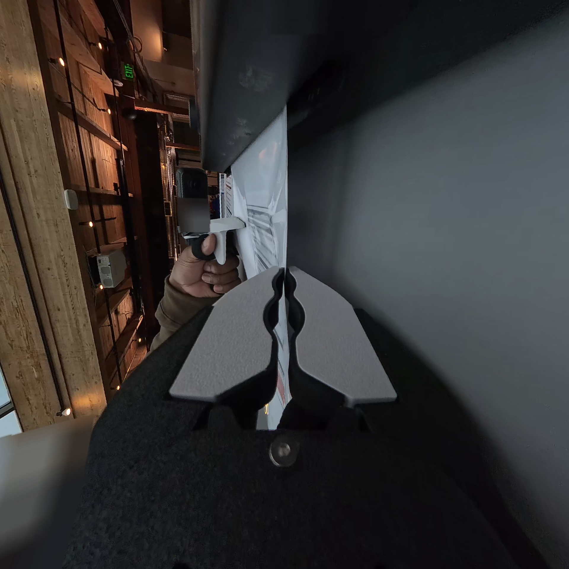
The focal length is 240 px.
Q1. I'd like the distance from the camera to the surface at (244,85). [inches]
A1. 3.3 inches.

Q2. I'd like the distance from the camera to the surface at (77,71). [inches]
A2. 186.8 inches.

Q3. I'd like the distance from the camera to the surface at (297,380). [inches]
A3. 2.8 inches.

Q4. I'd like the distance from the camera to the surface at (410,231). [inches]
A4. 3.1 inches.

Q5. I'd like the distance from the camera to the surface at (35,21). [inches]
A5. 104.2 inches.

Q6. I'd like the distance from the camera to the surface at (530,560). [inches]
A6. 1.6 inches.

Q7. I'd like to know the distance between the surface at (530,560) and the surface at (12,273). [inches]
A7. 189.8 inches.

